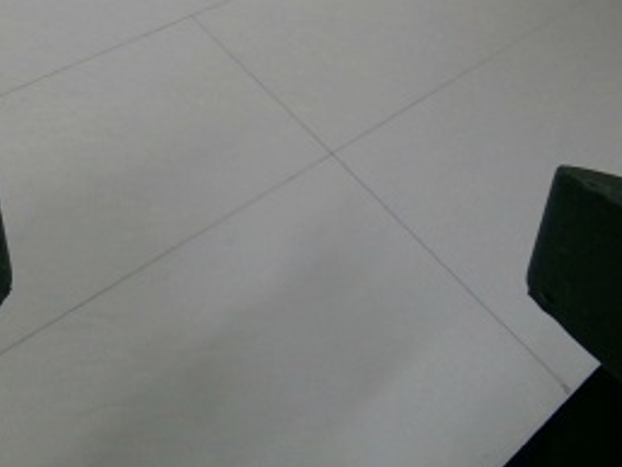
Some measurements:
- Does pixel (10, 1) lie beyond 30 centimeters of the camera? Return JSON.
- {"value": false}
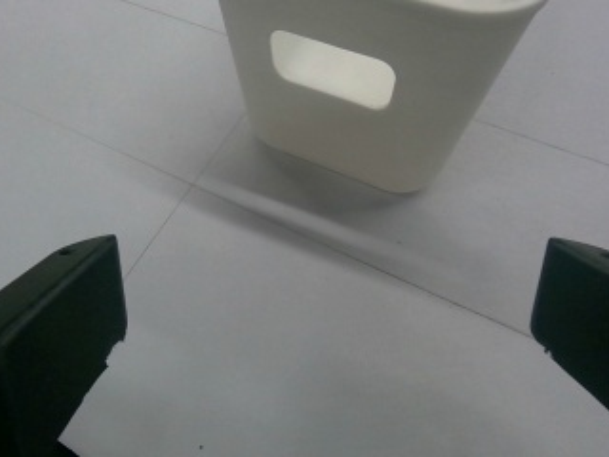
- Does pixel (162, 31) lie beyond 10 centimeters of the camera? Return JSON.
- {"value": true}
